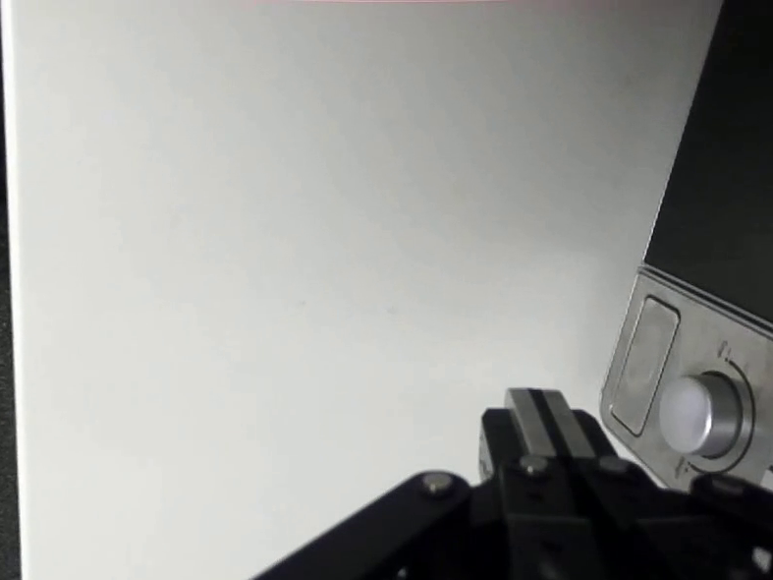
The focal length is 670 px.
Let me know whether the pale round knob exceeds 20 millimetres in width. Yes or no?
Yes
